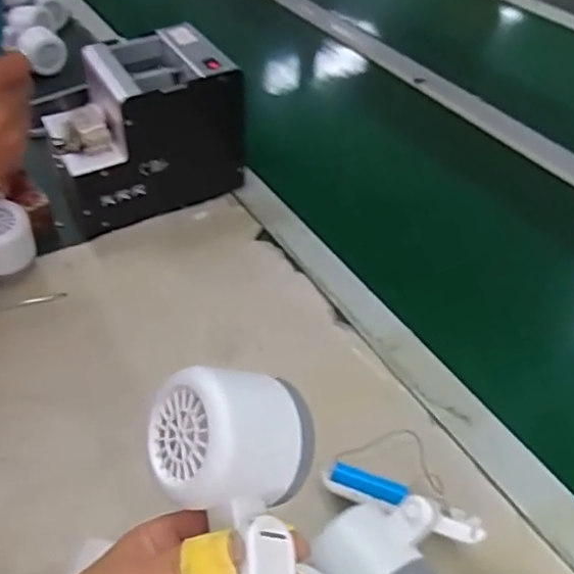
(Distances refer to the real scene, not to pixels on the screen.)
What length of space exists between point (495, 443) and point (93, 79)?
48.5 centimetres

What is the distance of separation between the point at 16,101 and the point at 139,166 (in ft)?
0.481

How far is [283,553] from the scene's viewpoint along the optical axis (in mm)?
250

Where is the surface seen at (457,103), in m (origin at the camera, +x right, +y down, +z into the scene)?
(0.207, -0.229, 0.815)

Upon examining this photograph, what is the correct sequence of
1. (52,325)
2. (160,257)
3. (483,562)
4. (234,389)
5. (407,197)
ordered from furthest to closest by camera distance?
(407,197), (160,257), (52,325), (483,562), (234,389)

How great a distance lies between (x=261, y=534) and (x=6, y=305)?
393mm

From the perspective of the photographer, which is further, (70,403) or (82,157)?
(82,157)

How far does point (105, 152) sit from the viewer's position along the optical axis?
582 millimetres

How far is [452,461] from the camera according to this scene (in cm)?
47.3

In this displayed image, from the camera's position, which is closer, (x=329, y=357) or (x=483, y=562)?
(x=483, y=562)

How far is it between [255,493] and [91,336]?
13.03 inches

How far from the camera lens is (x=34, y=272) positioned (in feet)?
1.888

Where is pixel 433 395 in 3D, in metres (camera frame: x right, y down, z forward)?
(0.111, 0.084, 0.514)

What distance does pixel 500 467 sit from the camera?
0.477 meters

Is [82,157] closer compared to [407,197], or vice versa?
[82,157]

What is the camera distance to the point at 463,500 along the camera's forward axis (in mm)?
450

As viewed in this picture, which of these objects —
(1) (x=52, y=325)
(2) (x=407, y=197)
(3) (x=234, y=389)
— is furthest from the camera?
(2) (x=407, y=197)

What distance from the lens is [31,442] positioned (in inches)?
18.29

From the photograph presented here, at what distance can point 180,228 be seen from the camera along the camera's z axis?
63.7cm

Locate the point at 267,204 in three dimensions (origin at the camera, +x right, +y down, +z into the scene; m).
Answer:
(-0.023, -0.087, 0.667)

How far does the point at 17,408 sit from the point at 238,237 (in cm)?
26.1

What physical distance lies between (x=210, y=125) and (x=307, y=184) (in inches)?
11.12

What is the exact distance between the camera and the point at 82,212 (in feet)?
1.964
